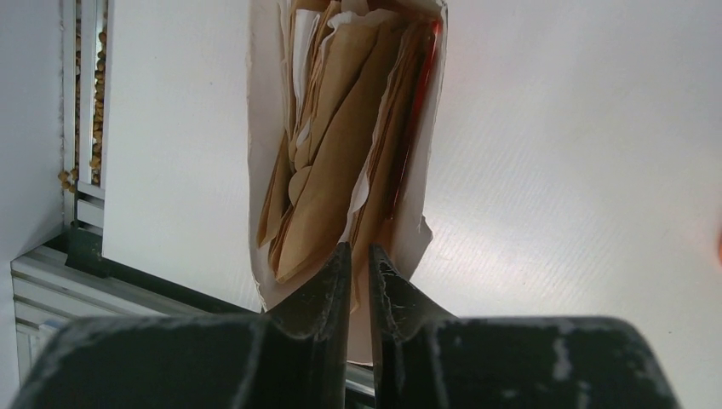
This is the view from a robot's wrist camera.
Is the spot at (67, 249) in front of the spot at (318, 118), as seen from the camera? no
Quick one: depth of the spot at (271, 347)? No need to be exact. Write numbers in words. four centimetres
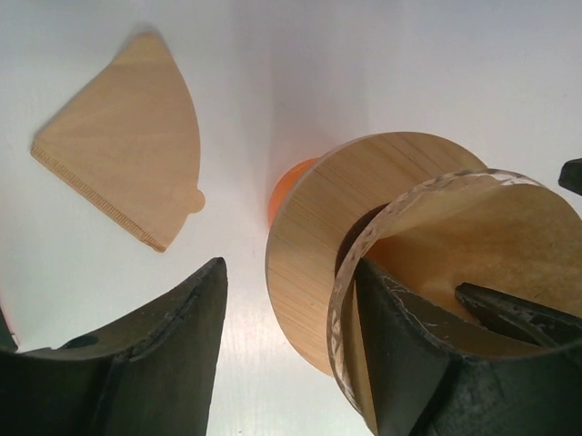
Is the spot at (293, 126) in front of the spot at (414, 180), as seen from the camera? no
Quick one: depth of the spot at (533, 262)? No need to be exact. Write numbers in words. fourteen centimetres
